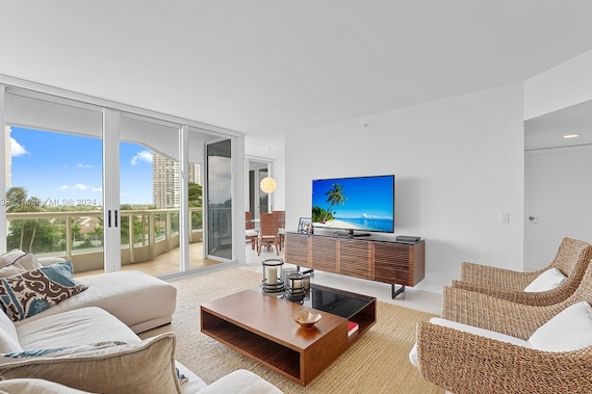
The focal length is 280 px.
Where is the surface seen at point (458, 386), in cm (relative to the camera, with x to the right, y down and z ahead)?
(72, 84, 124)

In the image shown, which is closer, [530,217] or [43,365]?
[43,365]

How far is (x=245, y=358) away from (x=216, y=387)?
1.25 metres

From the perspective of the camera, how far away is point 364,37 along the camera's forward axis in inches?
86.1

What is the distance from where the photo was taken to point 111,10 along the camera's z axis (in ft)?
6.12

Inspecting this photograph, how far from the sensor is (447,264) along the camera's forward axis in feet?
11.4

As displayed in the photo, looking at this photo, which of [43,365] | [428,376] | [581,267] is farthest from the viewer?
[581,267]

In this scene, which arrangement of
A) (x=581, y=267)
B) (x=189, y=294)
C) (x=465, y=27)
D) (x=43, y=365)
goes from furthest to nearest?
(x=189, y=294), (x=465, y=27), (x=581, y=267), (x=43, y=365)

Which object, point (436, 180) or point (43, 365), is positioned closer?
point (43, 365)

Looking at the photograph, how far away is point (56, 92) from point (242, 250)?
134 inches

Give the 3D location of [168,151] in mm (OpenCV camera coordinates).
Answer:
(-1942, -690, 4317)

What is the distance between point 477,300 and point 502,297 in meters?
0.23

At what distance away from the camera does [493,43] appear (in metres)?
2.28

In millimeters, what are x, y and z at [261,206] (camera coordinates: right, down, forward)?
(-980, 275, 8096)

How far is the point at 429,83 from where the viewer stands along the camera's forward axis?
120 inches

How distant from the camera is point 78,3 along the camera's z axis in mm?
1800

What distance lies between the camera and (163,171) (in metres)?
4.26

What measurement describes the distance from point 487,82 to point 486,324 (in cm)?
256

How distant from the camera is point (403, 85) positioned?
10.2 feet

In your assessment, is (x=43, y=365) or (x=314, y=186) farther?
(x=314, y=186)

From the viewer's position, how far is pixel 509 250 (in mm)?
3082

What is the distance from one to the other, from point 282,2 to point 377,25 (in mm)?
697

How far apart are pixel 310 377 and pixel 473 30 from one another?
105 inches
